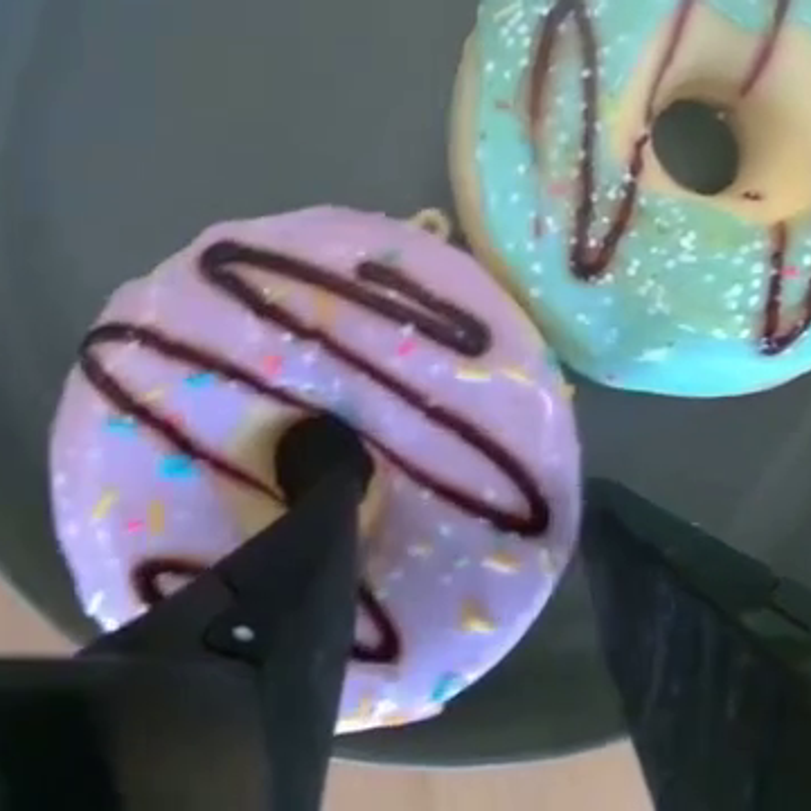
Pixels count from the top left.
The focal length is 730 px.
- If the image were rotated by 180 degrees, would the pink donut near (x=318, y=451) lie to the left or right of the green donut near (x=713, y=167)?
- right
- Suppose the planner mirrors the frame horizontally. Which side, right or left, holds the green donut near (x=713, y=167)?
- left
